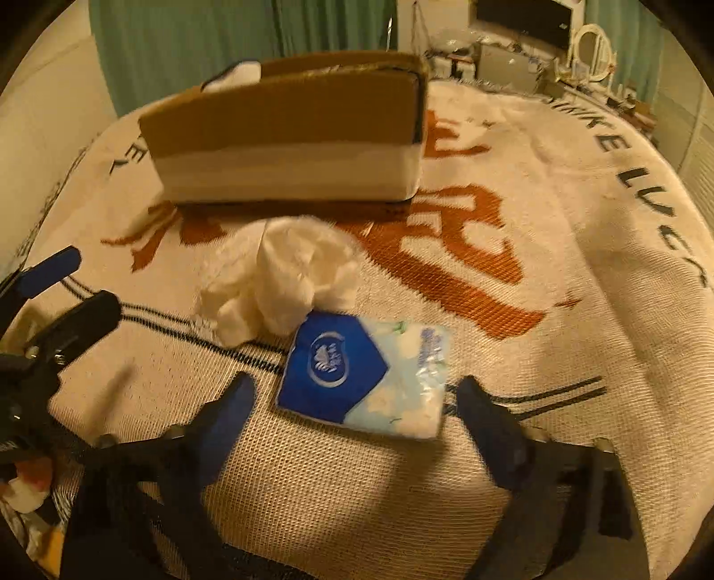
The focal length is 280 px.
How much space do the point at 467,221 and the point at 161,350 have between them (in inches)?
8.92

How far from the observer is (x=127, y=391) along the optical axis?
0.411 feet

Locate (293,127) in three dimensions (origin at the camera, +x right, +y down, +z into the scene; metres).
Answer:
(-0.036, -0.101, 0.136)

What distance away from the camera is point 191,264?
0.591 feet

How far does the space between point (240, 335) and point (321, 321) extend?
0.045m

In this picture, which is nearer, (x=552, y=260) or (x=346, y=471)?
(x=346, y=471)

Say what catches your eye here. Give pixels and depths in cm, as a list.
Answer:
- tissue pack (363, 379): 11.3 cm
- bed blanket (557, 366): 11.8 cm

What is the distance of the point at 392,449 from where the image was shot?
113 mm

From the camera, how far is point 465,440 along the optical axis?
11.1cm

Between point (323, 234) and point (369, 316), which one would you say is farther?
point (369, 316)

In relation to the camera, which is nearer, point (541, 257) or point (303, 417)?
point (303, 417)

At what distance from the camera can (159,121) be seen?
128 mm

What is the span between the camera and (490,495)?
9.1cm

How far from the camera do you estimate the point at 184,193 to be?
0.606 feet

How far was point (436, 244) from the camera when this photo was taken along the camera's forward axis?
0.567 feet

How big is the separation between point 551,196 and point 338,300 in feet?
0.707

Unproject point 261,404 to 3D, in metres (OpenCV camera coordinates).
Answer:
(-0.047, 0.053, 0.125)

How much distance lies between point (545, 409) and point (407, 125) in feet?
0.554
